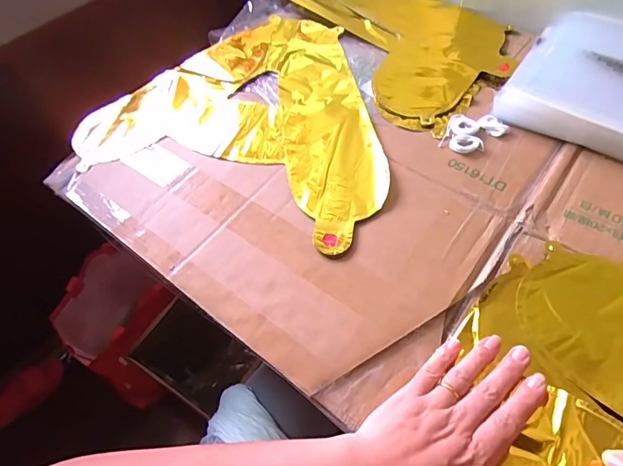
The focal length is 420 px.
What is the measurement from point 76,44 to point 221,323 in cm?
97.5

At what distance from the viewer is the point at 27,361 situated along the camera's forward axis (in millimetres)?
1185

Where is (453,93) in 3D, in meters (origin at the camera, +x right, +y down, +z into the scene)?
(0.178, -0.175, 0.528)

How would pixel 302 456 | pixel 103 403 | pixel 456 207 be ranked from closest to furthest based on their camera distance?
pixel 302 456, pixel 456 207, pixel 103 403

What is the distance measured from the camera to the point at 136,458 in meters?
0.269

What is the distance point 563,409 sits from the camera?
300 millimetres

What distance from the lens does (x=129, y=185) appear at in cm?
49.6

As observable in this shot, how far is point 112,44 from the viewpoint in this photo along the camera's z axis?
108.0 cm

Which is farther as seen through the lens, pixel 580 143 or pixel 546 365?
pixel 580 143

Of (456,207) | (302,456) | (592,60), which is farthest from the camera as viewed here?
(592,60)

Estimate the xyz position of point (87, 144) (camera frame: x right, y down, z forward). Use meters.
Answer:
(-0.292, -0.115, 0.548)

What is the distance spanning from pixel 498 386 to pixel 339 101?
1.227 ft

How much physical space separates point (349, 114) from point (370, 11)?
0.285 meters

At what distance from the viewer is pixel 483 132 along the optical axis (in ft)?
1.603

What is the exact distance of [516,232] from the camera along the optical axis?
407 mm

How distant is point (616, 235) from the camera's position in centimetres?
39.3

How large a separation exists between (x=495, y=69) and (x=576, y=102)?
0.380 feet

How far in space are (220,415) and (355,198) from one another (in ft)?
1.068

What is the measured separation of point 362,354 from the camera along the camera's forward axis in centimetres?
35.3

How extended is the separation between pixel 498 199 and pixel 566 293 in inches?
4.51

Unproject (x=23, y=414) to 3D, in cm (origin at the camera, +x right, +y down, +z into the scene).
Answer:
(-80.8, 50.9, 118.0)

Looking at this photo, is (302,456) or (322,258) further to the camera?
(322,258)

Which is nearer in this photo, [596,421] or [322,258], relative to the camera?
[596,421]
